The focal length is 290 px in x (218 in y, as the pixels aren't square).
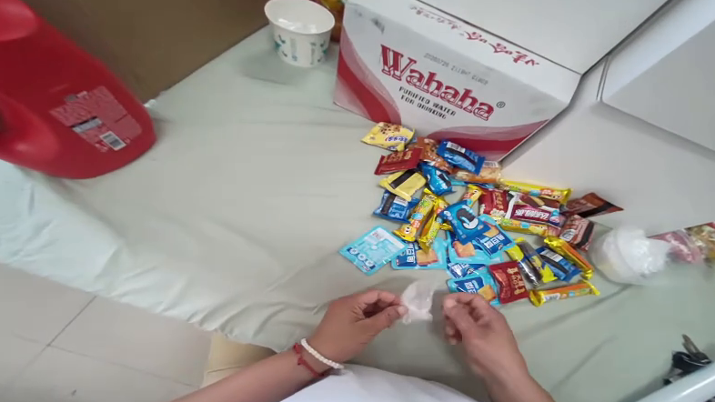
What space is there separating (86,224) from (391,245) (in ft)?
1.336

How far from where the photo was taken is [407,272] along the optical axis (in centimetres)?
40.7

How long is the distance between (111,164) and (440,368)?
1.940 feet

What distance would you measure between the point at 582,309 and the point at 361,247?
392mm

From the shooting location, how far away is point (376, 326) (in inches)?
11.10

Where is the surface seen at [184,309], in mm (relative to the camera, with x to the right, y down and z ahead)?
(-221, 183, 350)

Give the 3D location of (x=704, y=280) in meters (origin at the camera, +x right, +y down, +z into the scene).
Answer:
(0.706, 0.208, 0.504)

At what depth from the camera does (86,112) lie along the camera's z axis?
378mm

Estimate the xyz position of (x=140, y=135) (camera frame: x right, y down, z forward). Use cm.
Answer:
(-29.7, -11.0, 45.6)

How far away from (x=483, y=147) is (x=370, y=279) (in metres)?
0.363

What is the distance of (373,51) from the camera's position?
0.481m

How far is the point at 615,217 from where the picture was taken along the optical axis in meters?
0.483

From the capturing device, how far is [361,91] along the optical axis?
21.68 inches

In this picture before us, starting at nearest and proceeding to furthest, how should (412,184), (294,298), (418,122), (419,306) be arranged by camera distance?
(419,306) → (294,298) → (412,184) → (418,122)

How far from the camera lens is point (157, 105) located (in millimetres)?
538

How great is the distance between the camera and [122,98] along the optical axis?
41.6 centimetres

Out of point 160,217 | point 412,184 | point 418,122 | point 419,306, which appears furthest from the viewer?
point 418,122

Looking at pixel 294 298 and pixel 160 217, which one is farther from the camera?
pixel 160 217

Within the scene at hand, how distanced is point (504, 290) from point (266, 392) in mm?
372

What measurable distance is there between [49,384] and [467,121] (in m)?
1.217

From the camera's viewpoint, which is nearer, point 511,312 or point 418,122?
point 511,312

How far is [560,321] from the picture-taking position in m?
0.393
